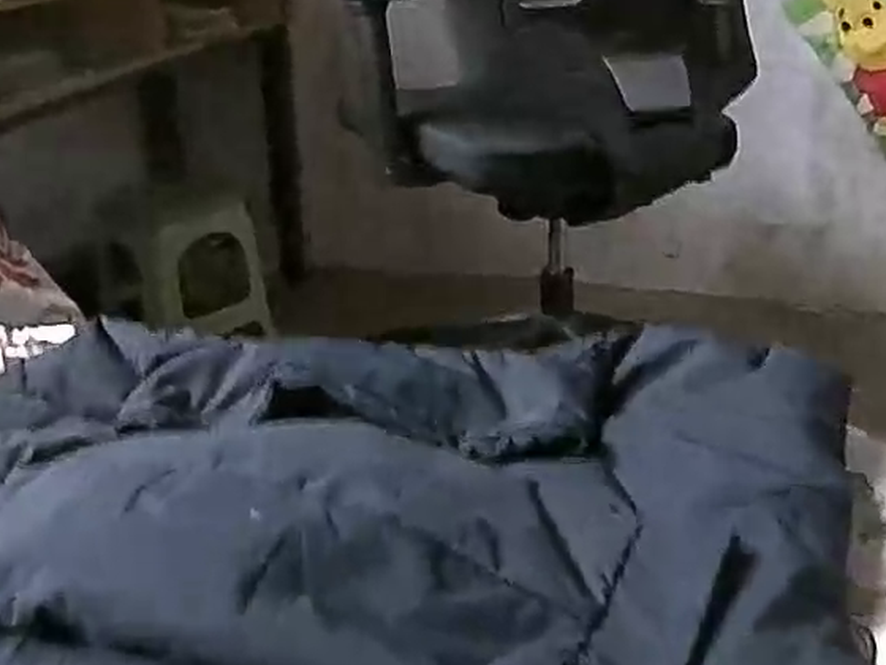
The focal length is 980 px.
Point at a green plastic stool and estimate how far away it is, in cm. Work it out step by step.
Pixel: (181, 260)
Edges: (100, 262), (260, 262)
Apparent size = 260 - 100 = 160 px
Real size ~ 29.2 cm
Depth = focal length * real size / apparent size = 980 * 29.2 / 160 = 178.8 cm
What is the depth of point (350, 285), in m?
2.025
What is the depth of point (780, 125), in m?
1.692
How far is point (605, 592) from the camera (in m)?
0.364
